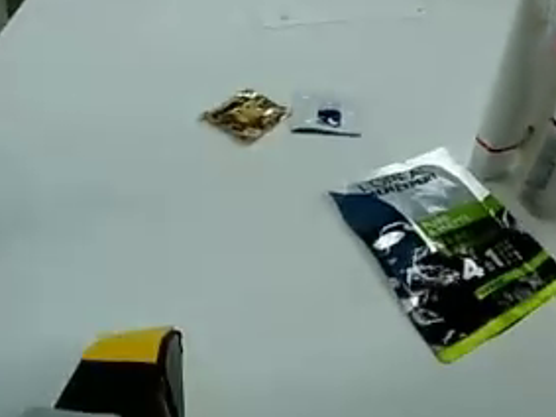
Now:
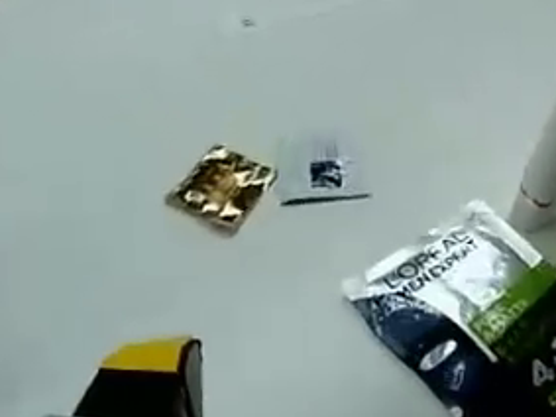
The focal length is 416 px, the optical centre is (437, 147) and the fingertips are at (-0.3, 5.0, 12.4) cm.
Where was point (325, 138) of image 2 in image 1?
[333, 96]
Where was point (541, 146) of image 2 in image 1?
[491, 100]
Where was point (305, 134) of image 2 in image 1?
[318, 92]
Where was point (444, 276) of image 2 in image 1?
[407, 191]
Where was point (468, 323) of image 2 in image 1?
[418, 222]
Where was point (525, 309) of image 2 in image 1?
[467, 223]
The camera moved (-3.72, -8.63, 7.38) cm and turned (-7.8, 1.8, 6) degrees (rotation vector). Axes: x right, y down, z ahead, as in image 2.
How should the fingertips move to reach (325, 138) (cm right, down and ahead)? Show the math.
Match in image 1: (333, 96)
Lens distortion: small
Without the rotation = (333, 96) rotated by (7.8, -1.8, -6) degrees = (308, 49)
Parallax in y = 49 - 138 = -89 px
Pixels from centre = 49 - 147 = -98 px
Depth = (focal length * move down - pixels from centre * move ahead) / parallax = (416 * (-8.63) - (-98) * 7.38) / (-89) = (-3590.08 - (-723.24)) / (-89) = -2866.84 / (-89) = 32.2 cm
Right of the camera ≈ -8.9 cm
Down from the camera ≈ -0.7 cm
Offset = (right, down, depth) - fingertips = (-8.9, -0.7, 32.2) - (-0.3, 5.0, 12.4) = (-8.6, -5.7, 19.8) cm
Is that point where the fingertips would close? no
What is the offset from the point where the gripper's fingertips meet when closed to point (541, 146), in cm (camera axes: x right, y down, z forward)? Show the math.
Match in image 1: (491, 100)
Lens distortion: small
Without the rotation = (491, 100) rotated by (7.8, -1.8, -6) degrees = (471, 37)
Parallax in y = 37 - 146 = -109 px
Pixels from centre = 37 - 147 = -110 px
Depth = (focal length * move down - pixels from centre * move ahead) / parallax = (416 * (-8.63) - (-110) * 7.38) / (-109) = (-3590.08 - (-811.8)) / (-109) = -2778.28 / (-109) = 25.5 cm
Right of the camera = (x - centre x) * depth / focal length = (541 - 437) * 25.5 / 416 = 6.4 cm
Down from the camera = (y - centre y) * depth / focal length = (146 - 147) * 25.5 / 416 = -0.1 cm
Offset = (right, down, depth) - fingertips = (6.4, -0.1, 25.5) - (-0.3, 5.0, 12.4) = (6.7, -5.1, 13.1) cm
Is that point where the fingertips would close? no
